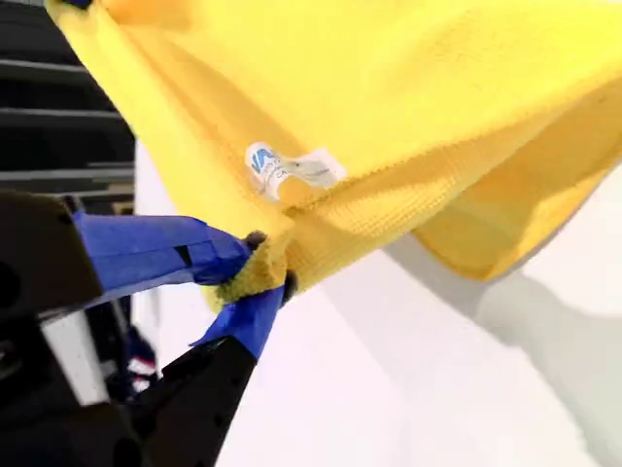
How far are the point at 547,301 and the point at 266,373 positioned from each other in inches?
10.07

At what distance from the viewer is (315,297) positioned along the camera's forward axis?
31.6cm

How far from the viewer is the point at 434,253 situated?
0.223 meters

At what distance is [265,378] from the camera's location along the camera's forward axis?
1.241 feet

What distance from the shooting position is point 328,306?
0.303m

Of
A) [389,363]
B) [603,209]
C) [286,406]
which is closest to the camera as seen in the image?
[603,209]

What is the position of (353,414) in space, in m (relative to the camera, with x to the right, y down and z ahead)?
(0.025, 0.117, 0.284)

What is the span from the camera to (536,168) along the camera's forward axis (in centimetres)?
18.0

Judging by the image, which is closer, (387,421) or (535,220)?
(535,220)

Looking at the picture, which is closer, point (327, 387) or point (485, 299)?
point (485, 299)

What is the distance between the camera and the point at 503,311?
7.72 inches

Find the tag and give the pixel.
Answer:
(286,168)

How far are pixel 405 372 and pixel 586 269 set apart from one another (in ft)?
0.369

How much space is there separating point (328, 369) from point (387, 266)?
96mm

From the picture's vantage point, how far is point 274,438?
0.370m

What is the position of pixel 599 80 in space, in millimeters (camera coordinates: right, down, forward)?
(99, -53, 152)

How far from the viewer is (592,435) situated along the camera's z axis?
0.167 metres

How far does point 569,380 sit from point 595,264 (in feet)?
0.155
